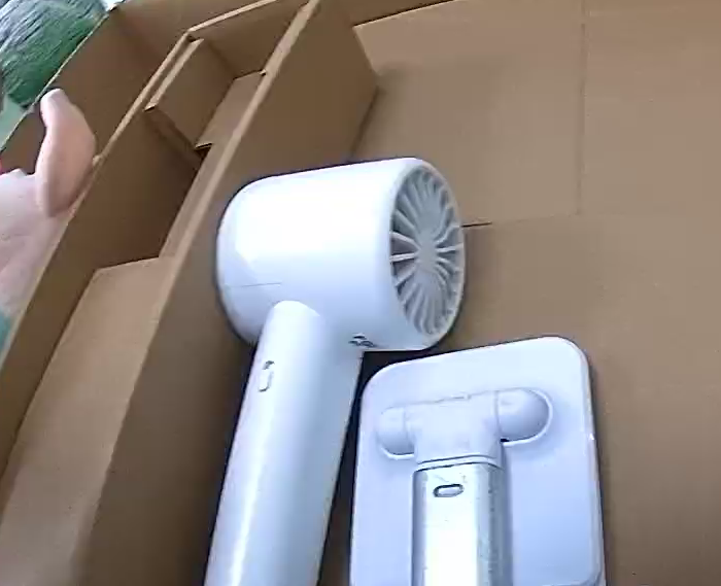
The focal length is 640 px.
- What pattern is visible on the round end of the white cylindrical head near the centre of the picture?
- Thin slats radiate outward from the centre like the spokes of a wheel.
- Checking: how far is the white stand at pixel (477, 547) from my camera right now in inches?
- roughly 5.8 inches
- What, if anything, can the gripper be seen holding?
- Nothing visible
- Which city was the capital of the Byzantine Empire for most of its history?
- Constantinople was the capital of the Byzantine Empire for most of its history.
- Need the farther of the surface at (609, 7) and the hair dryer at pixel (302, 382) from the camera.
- the surface at (609, 7)
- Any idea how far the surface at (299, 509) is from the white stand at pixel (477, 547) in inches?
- roughly 2.0 inches
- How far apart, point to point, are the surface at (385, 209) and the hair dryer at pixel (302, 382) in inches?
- roughly 2.1 inches
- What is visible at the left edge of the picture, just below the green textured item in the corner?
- Part of a hand
